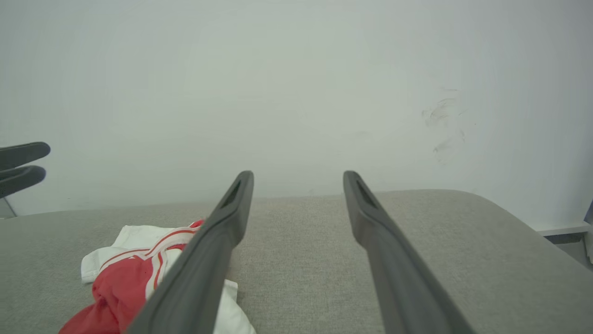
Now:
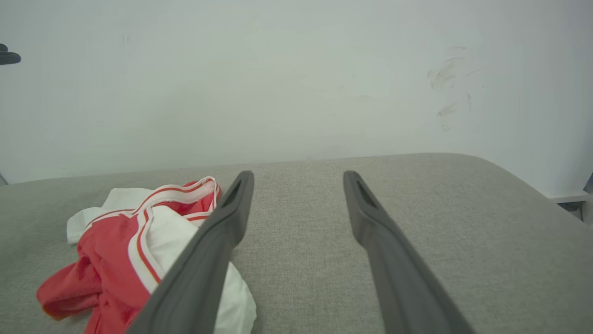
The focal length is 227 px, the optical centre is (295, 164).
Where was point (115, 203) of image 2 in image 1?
[127, 241]
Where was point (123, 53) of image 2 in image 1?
[138, 94]
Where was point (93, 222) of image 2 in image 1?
[109, 263]
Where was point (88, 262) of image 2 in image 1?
[104, 304]
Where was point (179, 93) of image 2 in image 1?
[189, 131]
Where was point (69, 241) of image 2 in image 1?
[83, 280]
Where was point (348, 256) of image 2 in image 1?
[349, 299]
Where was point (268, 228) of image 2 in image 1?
[273, 270]
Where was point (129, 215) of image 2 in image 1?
[144, 257]
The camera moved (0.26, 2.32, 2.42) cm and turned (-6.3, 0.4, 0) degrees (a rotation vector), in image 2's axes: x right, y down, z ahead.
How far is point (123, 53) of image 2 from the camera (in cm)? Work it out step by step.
Match in image 1: (138, 94)
Lens distortion: too large to triangulate
Depth ≈ 52.1 cm
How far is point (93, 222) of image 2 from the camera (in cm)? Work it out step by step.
Match in image 1: (109, 263)
Lens distortion: too large to triangulate
Depth ≈ 23.7 cm
